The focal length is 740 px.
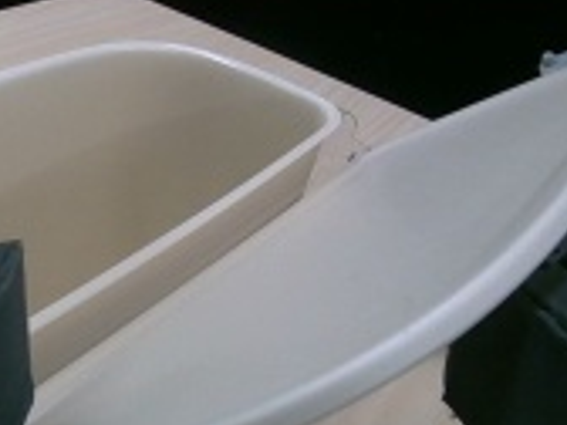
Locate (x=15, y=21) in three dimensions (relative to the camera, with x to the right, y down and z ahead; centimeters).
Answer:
(-21.2, -15.1, 56.1)

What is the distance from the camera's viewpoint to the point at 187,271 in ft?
0.540

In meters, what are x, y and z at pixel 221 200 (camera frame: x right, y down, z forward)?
(-0.015, -0.003, 0.169)

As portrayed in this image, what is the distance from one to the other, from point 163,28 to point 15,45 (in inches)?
5.34

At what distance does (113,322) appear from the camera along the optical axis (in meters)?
0.145

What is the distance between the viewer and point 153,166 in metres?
0.240

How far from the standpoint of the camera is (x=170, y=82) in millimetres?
233

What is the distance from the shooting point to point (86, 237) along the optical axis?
0.235m

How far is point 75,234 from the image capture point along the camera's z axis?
0.759 feet

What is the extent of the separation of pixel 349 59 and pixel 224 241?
849mm

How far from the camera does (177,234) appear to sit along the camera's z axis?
0.500ft

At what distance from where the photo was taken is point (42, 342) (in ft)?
0.362

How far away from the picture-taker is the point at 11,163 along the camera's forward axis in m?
0.200

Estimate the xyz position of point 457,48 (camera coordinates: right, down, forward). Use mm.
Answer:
(197, -190, 905)
